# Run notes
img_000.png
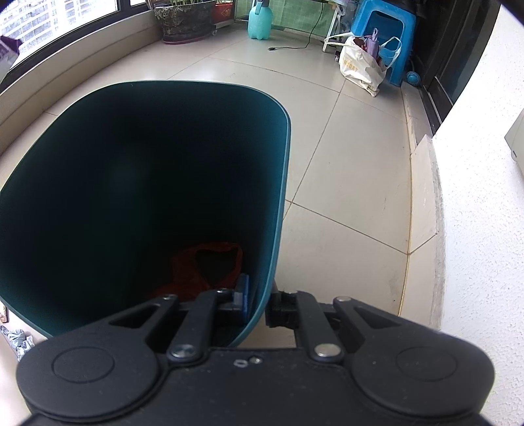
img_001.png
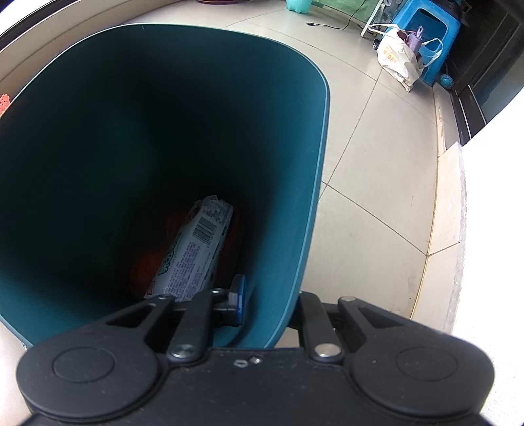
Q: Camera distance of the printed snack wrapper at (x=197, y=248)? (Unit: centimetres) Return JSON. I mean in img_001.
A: {"result_cm": 27.9}
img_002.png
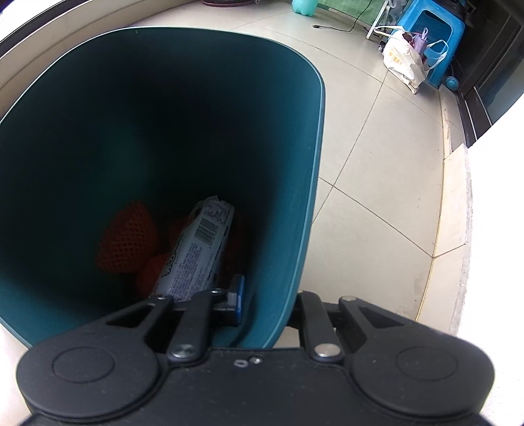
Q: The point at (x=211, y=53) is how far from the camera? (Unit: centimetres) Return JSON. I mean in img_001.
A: {"result_cm": 15.2}
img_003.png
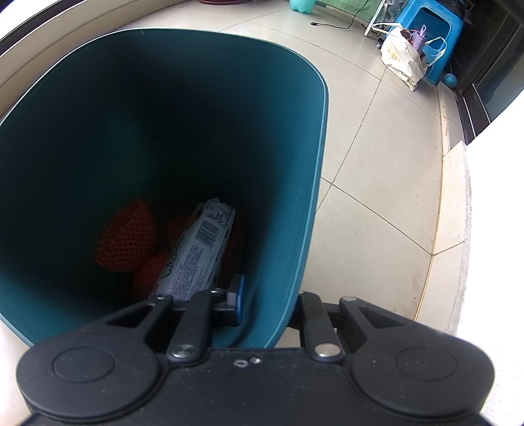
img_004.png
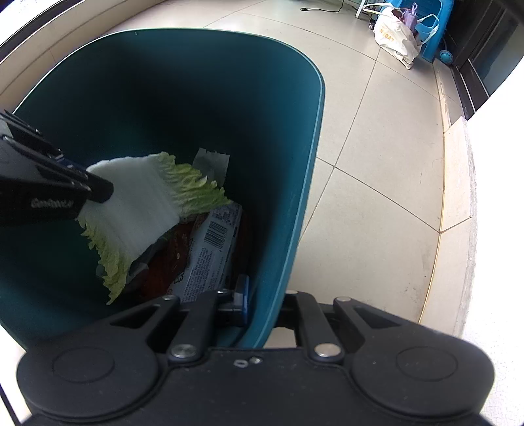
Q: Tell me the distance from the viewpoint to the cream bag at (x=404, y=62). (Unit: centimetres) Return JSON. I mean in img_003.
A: {"result_cm": 68.1}
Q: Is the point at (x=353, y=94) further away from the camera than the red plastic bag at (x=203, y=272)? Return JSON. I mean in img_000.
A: {"result": true}
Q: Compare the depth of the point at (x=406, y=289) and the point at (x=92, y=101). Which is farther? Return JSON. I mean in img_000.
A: {"result": "point at (x=406, y=289)"}
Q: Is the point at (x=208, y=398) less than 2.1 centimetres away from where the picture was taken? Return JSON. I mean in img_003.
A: {"result": false}
